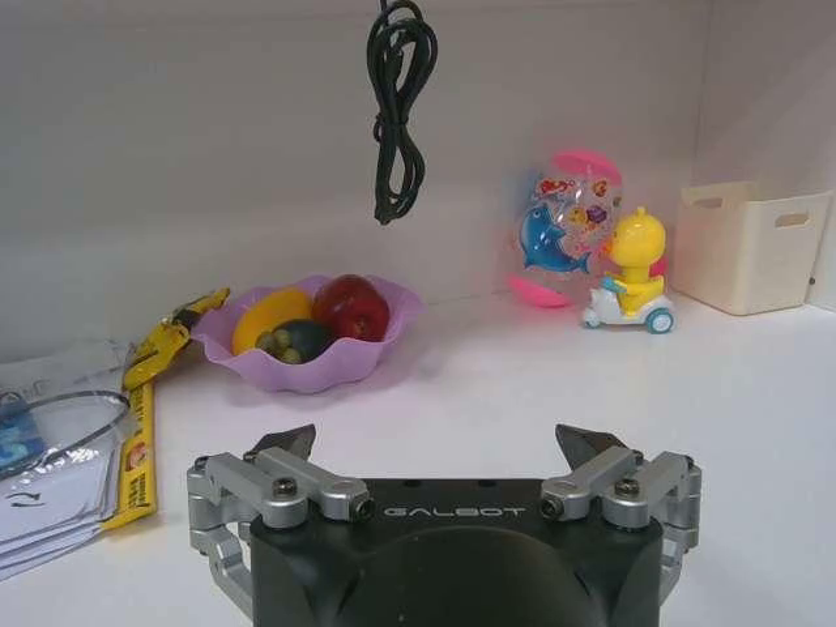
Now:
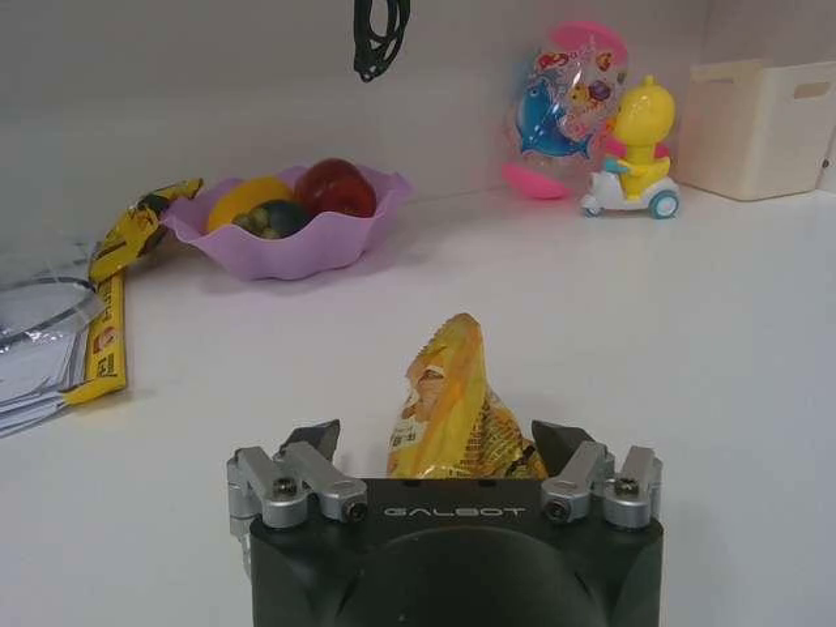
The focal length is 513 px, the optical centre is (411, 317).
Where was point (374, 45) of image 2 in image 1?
[392, 201]
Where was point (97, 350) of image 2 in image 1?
[129, 468]
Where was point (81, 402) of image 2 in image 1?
[114, 528]
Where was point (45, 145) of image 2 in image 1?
[91, 259]
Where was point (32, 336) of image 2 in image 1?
[71, 455]
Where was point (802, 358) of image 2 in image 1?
[787, 501]
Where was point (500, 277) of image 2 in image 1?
[505, 397]
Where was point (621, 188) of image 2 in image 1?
[618, 305]
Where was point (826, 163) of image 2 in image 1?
[812, 281]
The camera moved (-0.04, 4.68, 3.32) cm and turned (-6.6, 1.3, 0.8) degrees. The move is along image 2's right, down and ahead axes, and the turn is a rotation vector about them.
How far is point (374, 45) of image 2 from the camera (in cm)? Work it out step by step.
Same point in image 1: (392, 201)
Lens distortion: small
With the camera's turn undone = (392, 201) rotated by (6.6, -1.3, -0.8) degrees = (377, 137)
Parallax in y = 137 − 45 = 92 px
Pixels from centre = 137 − 317 = -180 px
Depth = (focal length × move down − pixels from centre × move ahead) / parallax = (513 × 4.68 − (-180) × 3.32) / 92 = (2400.84 − (-597.6)) / 92 = 2998.44 / 92 = 32.6 cm
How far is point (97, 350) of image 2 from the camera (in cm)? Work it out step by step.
Same point in image 1: (129, 468)
Lens distortion: small
With the camera's turn undone = (129, 468) rotated by (6.6, -1.3, -0.8) degrees = (123, 411)
Parallax in y = 411 − 350 = 61 px
Pixels from centre = 411 − 317 = 94 px
Depth = (focal length × move down − pixels from centre × move ahead) / parallax = (513 × 4.68 − 94 × 3.32) / 61 = (2400.84 − 312.08) / 61 = 2088.76 / 61 = 34.2 cm
